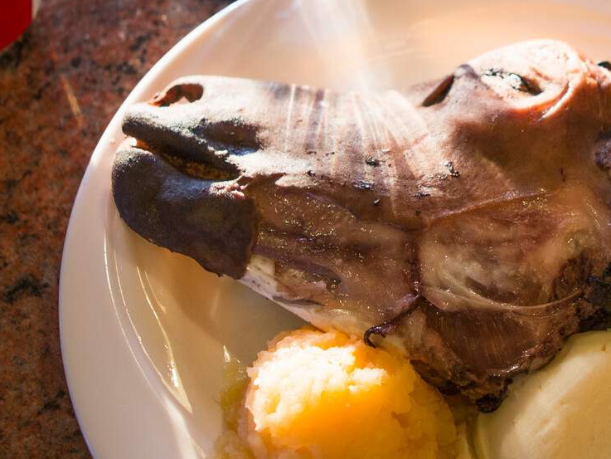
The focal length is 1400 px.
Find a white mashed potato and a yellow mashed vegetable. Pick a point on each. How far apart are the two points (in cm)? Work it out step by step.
White mashed potato: pixel (587, 441), depth: about 46.7 cm
Yellow mashed vegetable: pixel (329, 448), depth: about 44.3 cm
Difference in the image plane: about 8.4 cm
Depth difference = 46.7 - 44.3 = 2.4 cm
Total distance = sqrt(difference in the image plane^2 + depth difference^2) = sqrt(8.4^2 + 2.4^2) = 8.7 cm
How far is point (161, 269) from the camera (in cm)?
49.0
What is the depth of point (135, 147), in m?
0.483
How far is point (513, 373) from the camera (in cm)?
47.7
